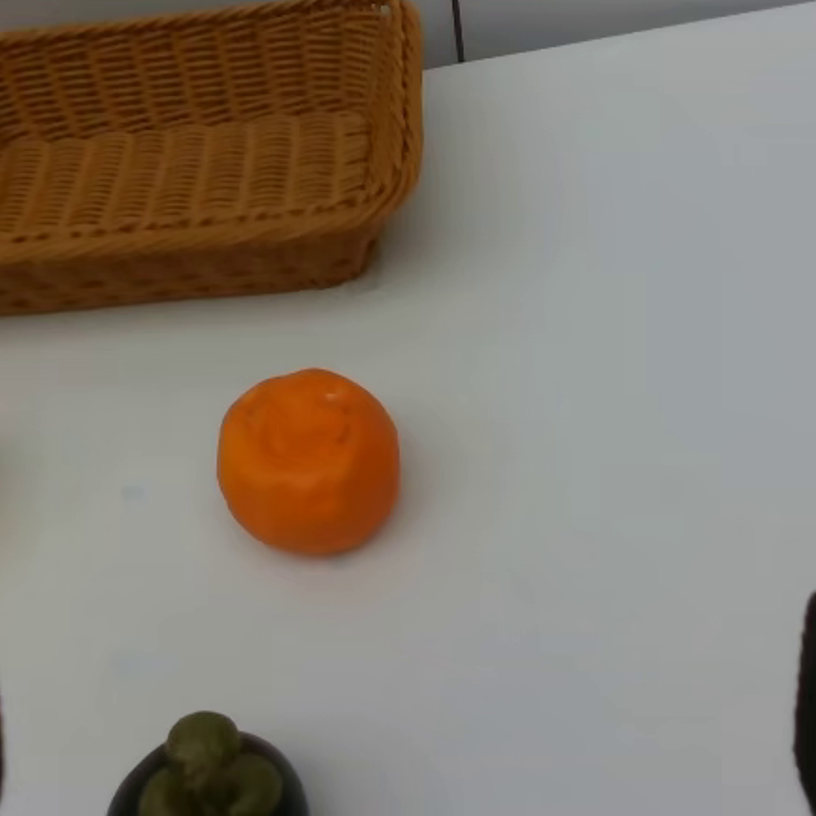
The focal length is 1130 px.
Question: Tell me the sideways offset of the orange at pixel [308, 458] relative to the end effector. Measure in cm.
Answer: 2.1 cm left, roughly.

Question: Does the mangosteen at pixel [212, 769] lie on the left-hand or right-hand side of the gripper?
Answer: The mangosteen at pixel [212, 769]? left.

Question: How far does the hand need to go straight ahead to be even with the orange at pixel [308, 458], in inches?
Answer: Roughly 10.8 in ahead of the tips.

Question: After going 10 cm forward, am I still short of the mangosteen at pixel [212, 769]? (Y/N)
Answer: Y

